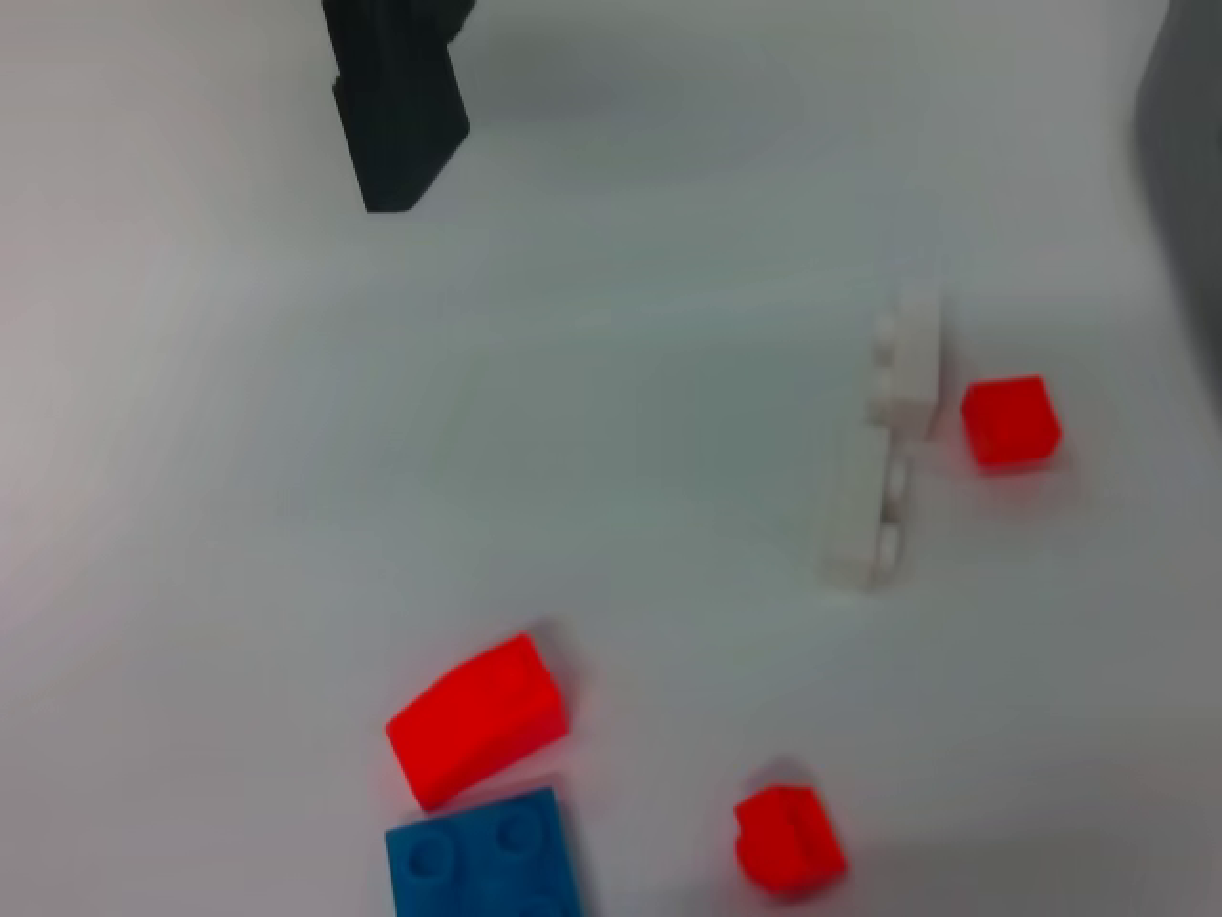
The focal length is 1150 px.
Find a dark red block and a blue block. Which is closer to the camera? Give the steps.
Dark red block: pixel (1012, 421), depth ~ 24.1 cm
Blue block: pixel (489, 860), depth ~ 20.1 cm
Compare the depths: 20.1 < 24.1
Closer: blue block
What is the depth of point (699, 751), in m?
0.219
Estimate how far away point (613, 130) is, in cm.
30.8
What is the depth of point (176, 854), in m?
0.213
